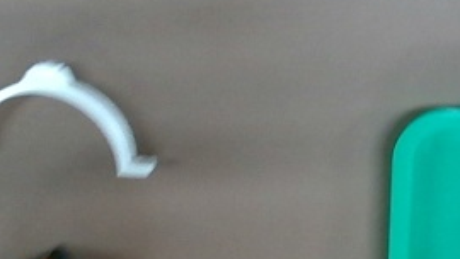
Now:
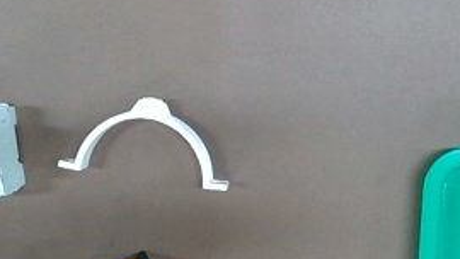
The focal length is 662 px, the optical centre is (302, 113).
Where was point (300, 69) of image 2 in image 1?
[233, 16]
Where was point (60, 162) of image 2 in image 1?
out of view
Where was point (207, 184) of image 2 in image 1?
[126, 166]
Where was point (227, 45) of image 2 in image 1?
out of view
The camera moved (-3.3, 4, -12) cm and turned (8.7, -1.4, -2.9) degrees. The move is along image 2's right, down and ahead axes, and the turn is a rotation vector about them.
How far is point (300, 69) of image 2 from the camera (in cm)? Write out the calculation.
Match in image 1: (233, 16)
Lens distortion: small
Corrected for the turn = (233, 16) rotated by (-8.7, 1.4, 2.9) degrees = (252, 114)
Parallax in x = 252 - 300 = -48 px
Pixels from centre = 252 - 302 = -50 px
Depth = (focal length * move right - pixels from centre * move ahead) / parallax = (662 * (-3.3) - (-50) * (-12)) / (-48) = (-2184.6 - 600) / (-48) = -2784.6 / (-48) = 58.0 cm
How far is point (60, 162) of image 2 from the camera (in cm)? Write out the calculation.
Match in image 1: out of view, so can't triangulate
Depth: about 58.4 cm
